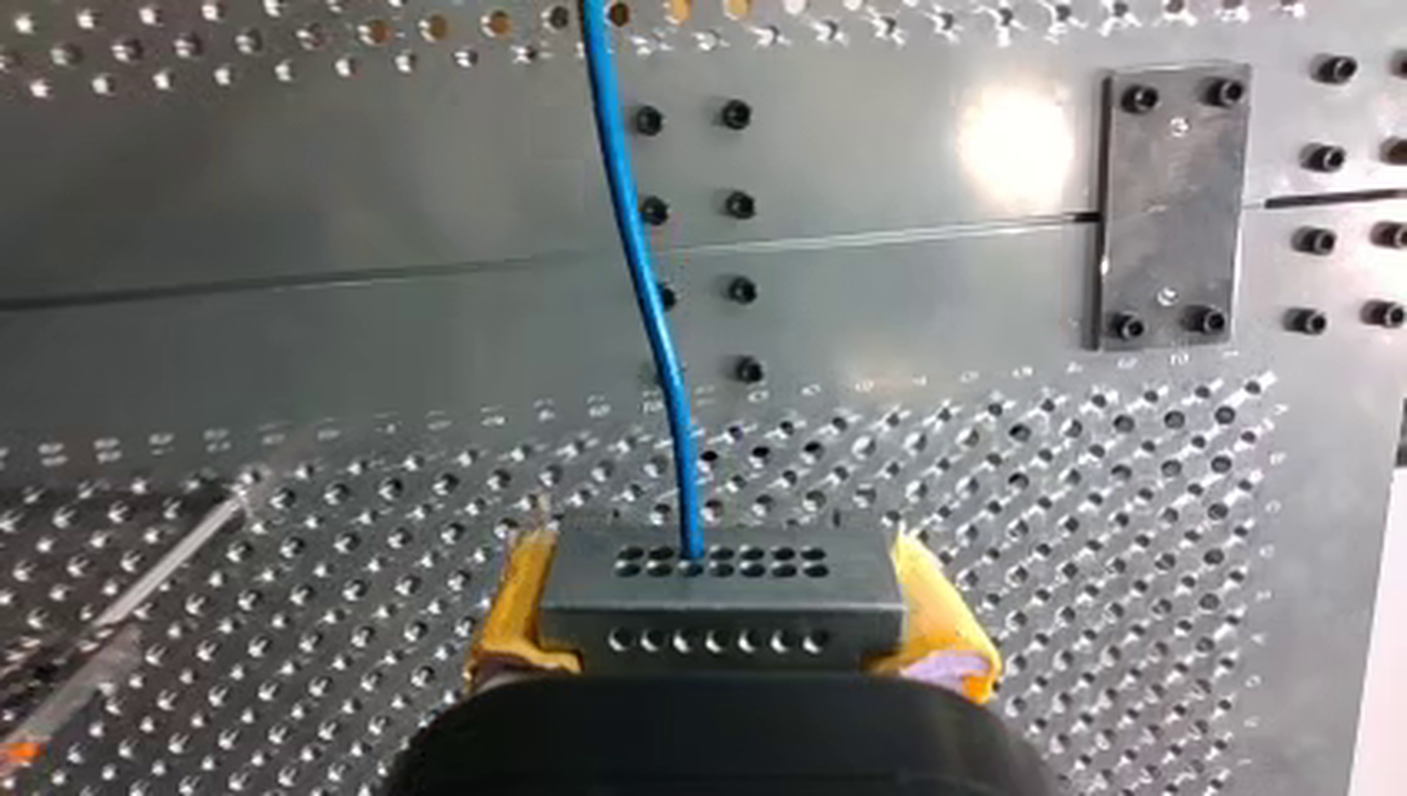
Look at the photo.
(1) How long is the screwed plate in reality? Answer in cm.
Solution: approx. 9.8 centimetres
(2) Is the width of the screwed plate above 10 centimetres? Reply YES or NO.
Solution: NO
